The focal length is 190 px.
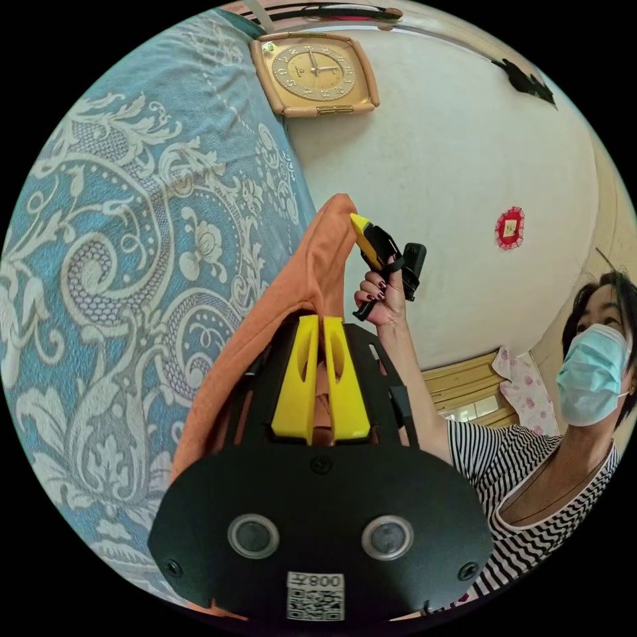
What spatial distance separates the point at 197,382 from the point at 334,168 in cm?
102.6

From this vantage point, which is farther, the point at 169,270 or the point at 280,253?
the point at 280,253

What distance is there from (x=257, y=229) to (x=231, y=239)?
0.285ft

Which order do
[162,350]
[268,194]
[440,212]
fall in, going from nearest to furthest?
[162,350] < [268,194] < [440,212]

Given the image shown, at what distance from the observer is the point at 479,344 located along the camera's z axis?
6.395 ft

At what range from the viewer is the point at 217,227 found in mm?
177

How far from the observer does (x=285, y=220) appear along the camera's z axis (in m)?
0.422

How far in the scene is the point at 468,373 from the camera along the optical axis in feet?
6.714

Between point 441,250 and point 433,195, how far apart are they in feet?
1.275

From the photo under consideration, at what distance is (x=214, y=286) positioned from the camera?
0.167m

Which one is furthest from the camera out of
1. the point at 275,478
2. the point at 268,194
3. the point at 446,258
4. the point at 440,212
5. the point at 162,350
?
the point at 446,258

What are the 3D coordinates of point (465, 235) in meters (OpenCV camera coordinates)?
(0.968, -0.586, 0.939)

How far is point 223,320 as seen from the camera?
0.173m

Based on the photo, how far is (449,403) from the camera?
191.0cm

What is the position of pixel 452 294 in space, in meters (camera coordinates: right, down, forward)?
(1.114, -0.236, 1.332)

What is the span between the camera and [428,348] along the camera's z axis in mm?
1933

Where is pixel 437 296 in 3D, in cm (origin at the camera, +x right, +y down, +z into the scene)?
(95.7, -21.9, 134.6)

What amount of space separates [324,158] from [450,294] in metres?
1.361

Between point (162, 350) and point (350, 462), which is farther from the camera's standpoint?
point (162, 350)

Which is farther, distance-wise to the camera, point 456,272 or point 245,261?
point 456,272

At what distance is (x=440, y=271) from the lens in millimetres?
1170

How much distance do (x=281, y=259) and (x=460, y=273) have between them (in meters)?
1.430

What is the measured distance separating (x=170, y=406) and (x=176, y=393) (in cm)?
1.1
